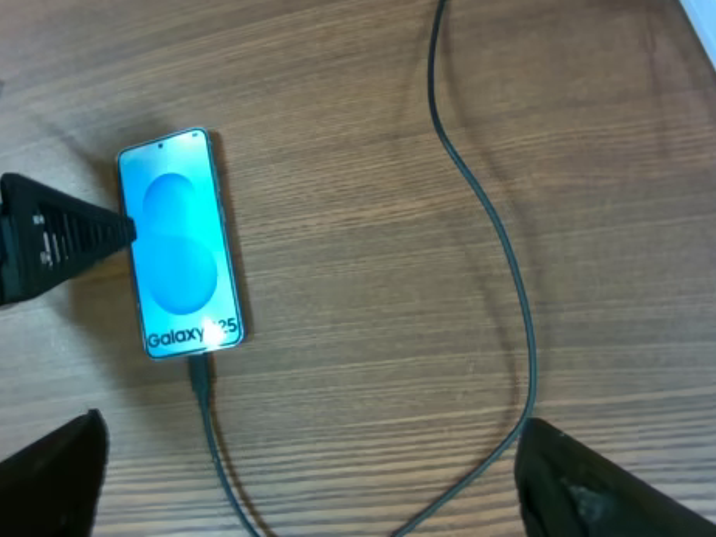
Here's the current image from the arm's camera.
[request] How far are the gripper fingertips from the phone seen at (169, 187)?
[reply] I estimate 10.7 in.
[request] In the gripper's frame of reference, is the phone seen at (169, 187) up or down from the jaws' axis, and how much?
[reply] Go 1.0 in down.
